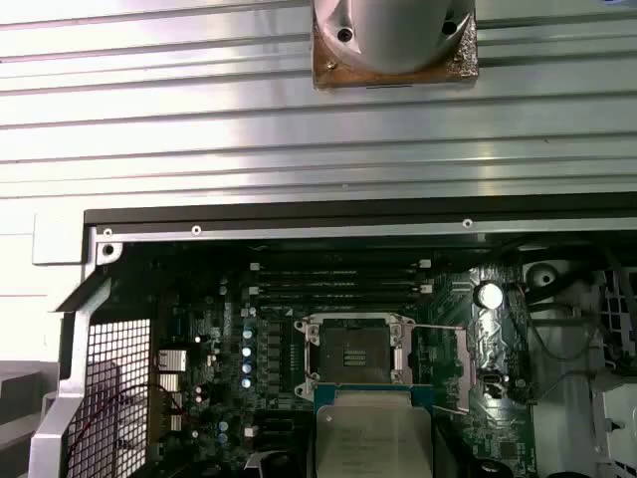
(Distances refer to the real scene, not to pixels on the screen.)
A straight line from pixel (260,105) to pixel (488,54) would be 18 cm long.
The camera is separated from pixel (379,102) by 29 cm.
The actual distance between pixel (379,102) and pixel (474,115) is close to 7 cm.
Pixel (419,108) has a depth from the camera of 29 cm.
